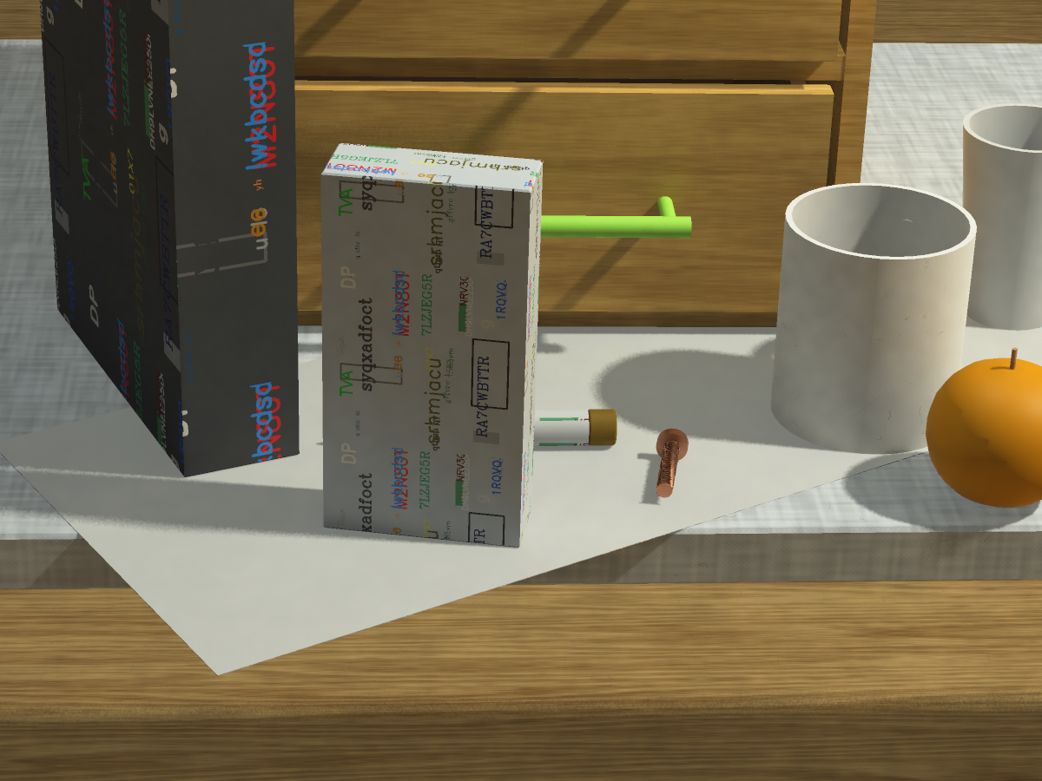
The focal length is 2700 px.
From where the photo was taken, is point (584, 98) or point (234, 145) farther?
point (584, 98)

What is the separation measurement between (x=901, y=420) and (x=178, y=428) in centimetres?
34.6

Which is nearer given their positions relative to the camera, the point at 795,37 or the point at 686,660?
the point at 795,37

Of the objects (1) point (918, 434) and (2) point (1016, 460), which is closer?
(2) point (1016, 460)

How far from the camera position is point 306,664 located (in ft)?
8.405

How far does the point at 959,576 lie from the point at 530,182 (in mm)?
289

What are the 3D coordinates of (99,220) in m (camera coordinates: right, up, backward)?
(-0.206, 0.083, -1.320)

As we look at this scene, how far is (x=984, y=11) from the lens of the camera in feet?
14.077

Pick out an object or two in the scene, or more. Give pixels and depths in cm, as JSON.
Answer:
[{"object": "box", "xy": [429, 342], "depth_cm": 117.8}, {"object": "bolt", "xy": [670, 455], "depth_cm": 127.7}]

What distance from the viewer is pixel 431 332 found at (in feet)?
3.858

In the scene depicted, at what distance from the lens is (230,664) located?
1128 mm

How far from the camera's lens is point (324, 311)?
1.179m

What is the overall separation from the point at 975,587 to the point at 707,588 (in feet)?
0.891

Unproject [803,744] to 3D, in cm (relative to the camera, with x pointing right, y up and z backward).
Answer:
(25.8, -32.3, -246.6)

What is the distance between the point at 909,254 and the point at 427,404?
292 mm

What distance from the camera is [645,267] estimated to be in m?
1.397

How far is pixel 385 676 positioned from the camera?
2.547m

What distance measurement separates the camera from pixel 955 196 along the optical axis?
62.81 inches
